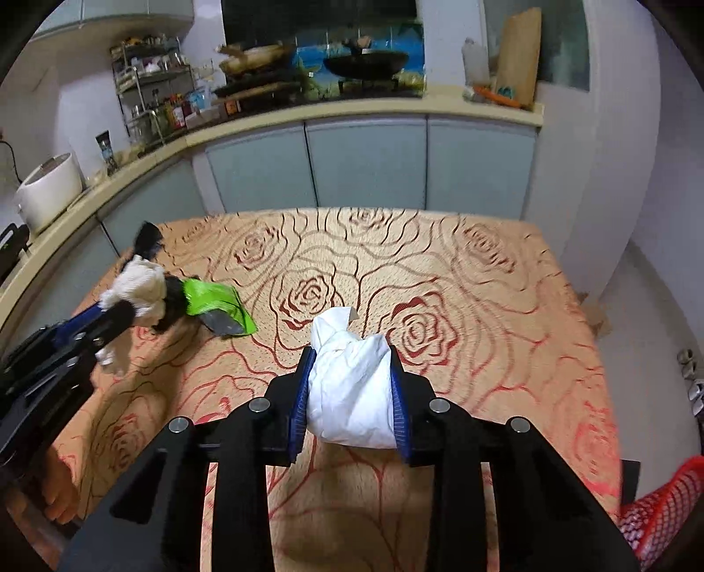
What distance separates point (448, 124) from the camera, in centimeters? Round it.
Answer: It's about 65 cm away.
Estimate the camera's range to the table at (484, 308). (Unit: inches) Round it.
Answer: That's 8 in.
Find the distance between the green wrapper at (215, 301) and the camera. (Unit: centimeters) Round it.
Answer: The green wrapper at (215, 301) sits about 19 cm away.
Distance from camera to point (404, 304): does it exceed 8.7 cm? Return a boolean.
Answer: true
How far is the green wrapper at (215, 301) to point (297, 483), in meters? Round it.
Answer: Best guess: 0.14 m.
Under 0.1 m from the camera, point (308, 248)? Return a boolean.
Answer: false
